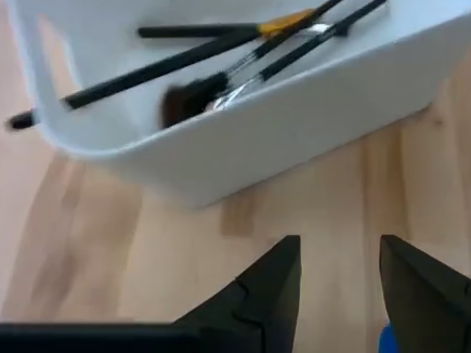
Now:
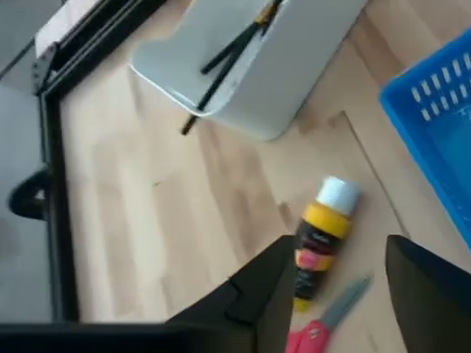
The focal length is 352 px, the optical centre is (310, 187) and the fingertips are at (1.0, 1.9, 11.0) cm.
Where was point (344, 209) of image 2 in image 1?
out of view
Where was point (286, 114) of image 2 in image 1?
[223, 188]
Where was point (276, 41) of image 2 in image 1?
[275, 106]
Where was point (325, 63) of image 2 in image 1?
[315, 154]
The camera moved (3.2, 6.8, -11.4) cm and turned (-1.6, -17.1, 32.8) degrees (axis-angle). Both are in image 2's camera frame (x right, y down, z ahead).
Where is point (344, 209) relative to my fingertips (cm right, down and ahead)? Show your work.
In image 1: out of view, so can't triangulate
Depth by eye ~ 24.7 cm
Right of the camera = (x - centre x) * depth / focal length = (344 - 310) * 24.7 / 352 = 2.4 cm
Down from the camera = (y - centre y) * depth / focal length = (209 - 187) * 24.7 / 352 = 1.5 cm
Offset = (right, down, depth) - fingertips = (2.4, 1.5, 24.7) - (1.0, 1.9, 11.0) = (1.4, -0.4, 13.7) cm
Would the fingertips close on that exact spot? no
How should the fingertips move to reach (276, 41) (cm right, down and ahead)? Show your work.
In image 1: (275, 106)
Lens distortion: small
With the camera's turn undone = (275, 106) rotated by (1.6, 17.1, -32.8) degrees = (334, 99)
Parallax in x = 334 - 276 = 58 px
Pixels from centre = 334 - 310 = 24 px
Depth = (focal length * move right - pixels from centre * move ahead) / parallax = (352 * 3.2 - 24 * (-11.4)) / 58 = (1126.4 - (-273.6)) / 58 = 1400 / 58 = 24.1 cm
Right of the camera = (x - centre x) * depth / focal length = (276 - 310) * 24.1 / 352 = -2.3 cm
Down from the camera = (y - centre y) * depth / focal length = (41 - 187) * 24.1 / 352 = -10.0 cm
Offset = (right, down, depth) - fingertips = (-2.3, -10.0, 24.1) - (1.0, 1.9, 11.0) = (-3.3, -11.9, 13.1) cm
Would the fingertips close on that exact spot? no
